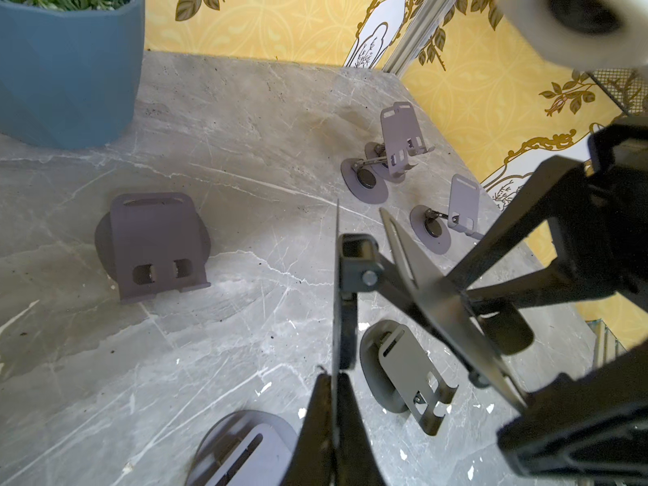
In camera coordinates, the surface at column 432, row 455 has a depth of 10.6 in.
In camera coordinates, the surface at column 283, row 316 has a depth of 10.3 in.
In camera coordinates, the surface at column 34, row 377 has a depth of 6.7 in.
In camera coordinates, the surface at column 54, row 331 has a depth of 7.2 in.
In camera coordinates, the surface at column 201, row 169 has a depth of 11.4 in.
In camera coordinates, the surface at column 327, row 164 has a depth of 15.4 in.
